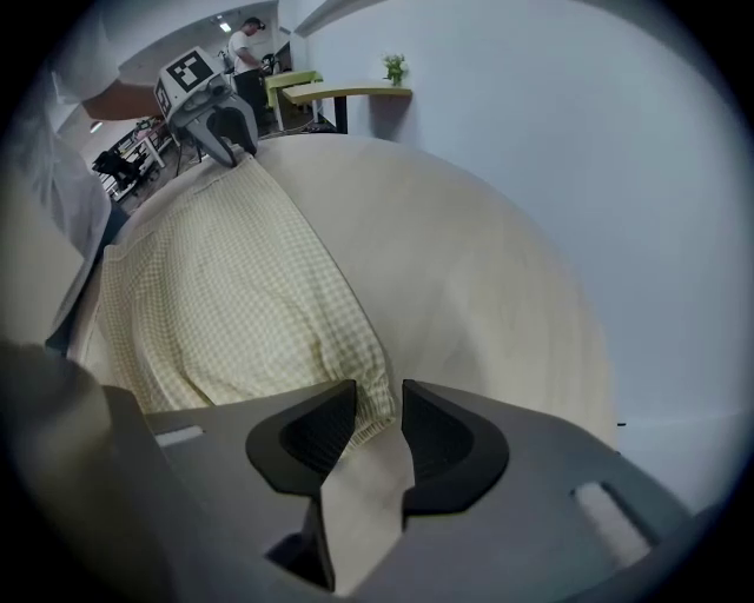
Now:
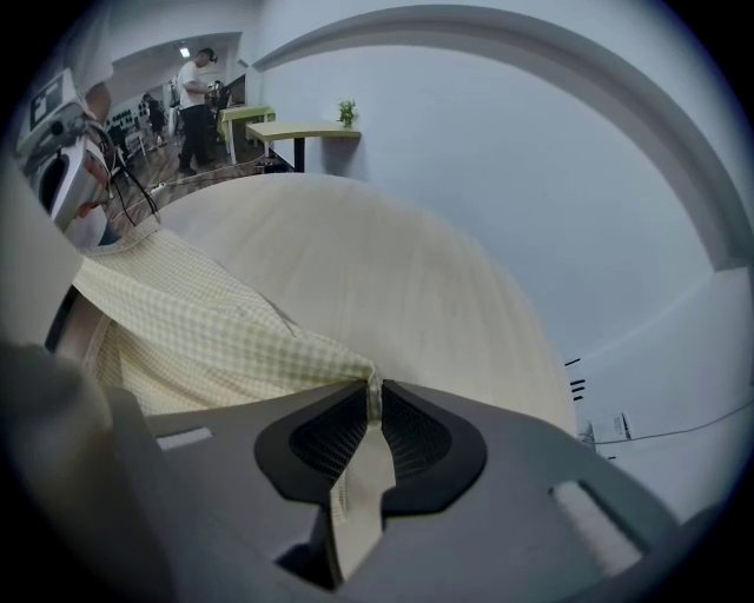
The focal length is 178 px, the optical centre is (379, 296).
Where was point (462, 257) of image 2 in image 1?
[533, 298]
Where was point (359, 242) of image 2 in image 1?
[334, 258]
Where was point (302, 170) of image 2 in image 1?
[344, 131]
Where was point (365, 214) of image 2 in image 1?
[368, 198]
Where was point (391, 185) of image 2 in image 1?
[447, 153]
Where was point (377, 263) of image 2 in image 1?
[350, 313]
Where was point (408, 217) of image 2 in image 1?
[449, 204]
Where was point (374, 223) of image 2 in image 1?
[378, 215]
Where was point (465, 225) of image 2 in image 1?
[538, 217]
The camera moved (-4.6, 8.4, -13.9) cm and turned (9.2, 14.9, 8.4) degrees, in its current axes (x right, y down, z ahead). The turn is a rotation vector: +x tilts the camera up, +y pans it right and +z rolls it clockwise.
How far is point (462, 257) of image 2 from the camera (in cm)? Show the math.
Same point in image 1: (533, 298)
Lens distortion: too large to triangulate
Estimated depth ≈ 32.5 cm
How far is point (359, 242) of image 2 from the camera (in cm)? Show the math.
Same point in image 1: (334, 258)
Lens distortion: small
Corrected for the turn = (334, 258) rotated by (-9.2, -14.9, -8.4) degrees = (278, 296)
Shift in x = 278 − 359 = -81 px
Pixels from centre = 278 − 379 = -101 px
Depth = (focal length × move right − pixels from centre × move ahead) ÷ shift = (178 × (-4.6) − (-101) × (-13.9)) ÷ (-81) = (-818.8 − 1403.9) ÷ (-81) = -2222.7 ÷ (-81) = 27.4 cm
